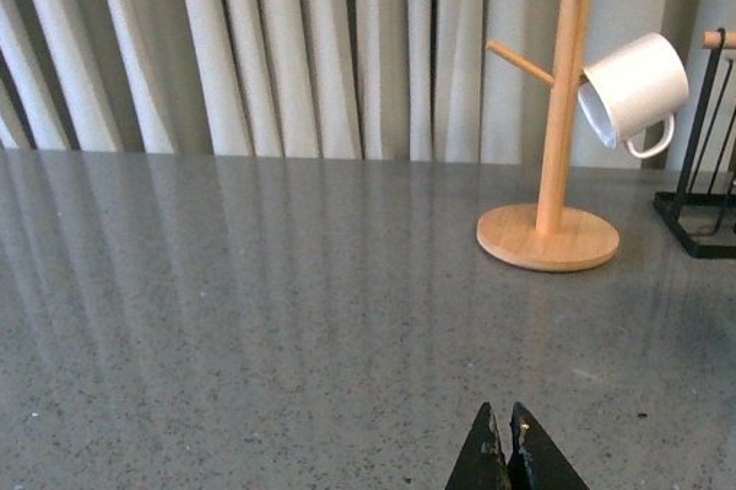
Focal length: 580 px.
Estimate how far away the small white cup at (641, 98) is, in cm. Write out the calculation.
True span ≈ 8.4 cm
Edge pixels: (591, 125), (686, 75)
Span in pixels = √((686 - 591)² + (125 - 75)²) = 107 px
Depth = focal length × true span / span in pixels = 580 × 8.4 / 107 = 45.5 cm
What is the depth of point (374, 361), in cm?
36.8
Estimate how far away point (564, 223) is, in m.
0.540
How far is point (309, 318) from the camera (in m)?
0.409
